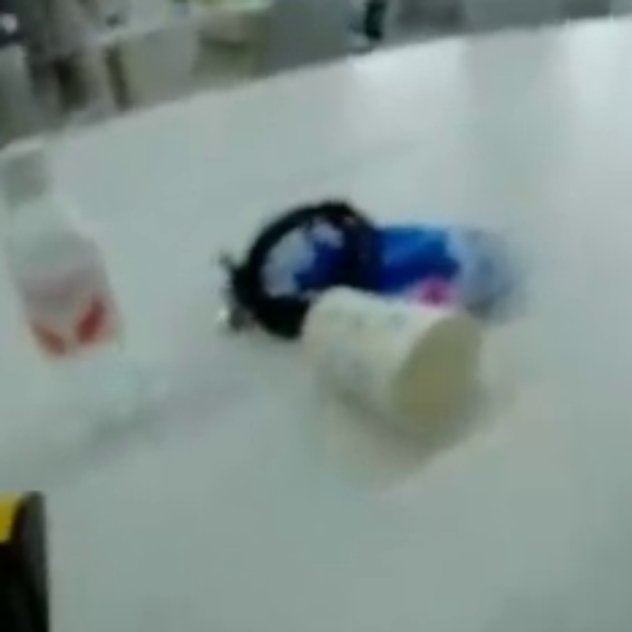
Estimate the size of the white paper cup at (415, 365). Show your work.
Physical size ≈ 9.9 cm
Edge pixels: (305, 346), (476, 376)
Size in the image = √((476 - 305)² + (376 - 346)²) = 174 px
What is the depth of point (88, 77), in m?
2.451
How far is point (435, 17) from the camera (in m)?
2.439
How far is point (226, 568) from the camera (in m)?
0.238
